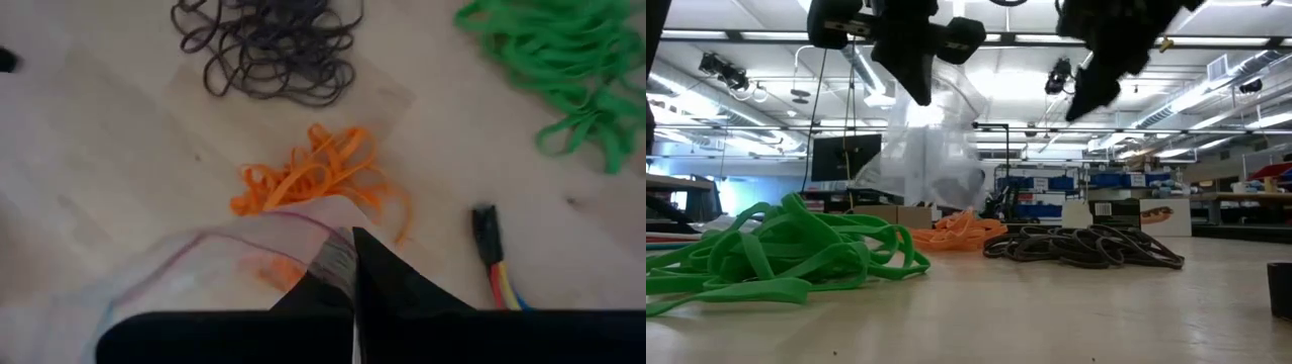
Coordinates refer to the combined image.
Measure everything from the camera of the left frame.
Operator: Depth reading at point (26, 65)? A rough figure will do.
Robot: 0.30 m
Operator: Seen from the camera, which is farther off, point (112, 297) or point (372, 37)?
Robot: point (112, 297)
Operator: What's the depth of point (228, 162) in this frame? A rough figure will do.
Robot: 0.27 m
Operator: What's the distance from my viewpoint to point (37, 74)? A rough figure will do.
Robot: 0.30 m
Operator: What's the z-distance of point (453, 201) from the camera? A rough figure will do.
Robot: 0.24 m
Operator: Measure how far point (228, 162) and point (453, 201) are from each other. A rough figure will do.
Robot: 0.18 m
